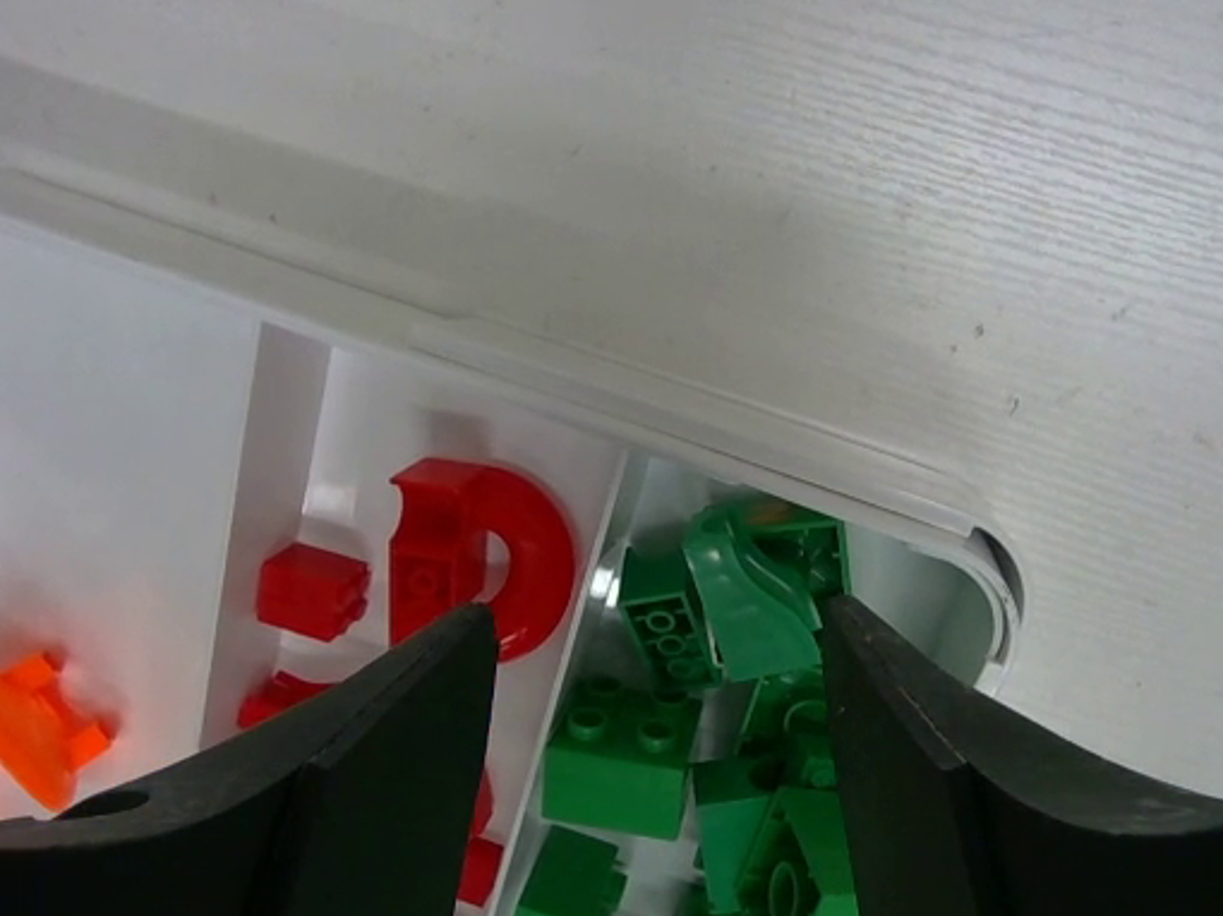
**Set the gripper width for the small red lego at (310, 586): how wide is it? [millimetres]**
26 millimetres

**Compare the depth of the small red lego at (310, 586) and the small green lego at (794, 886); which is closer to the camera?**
the small green lego

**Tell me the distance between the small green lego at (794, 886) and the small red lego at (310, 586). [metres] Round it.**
0.13 metres

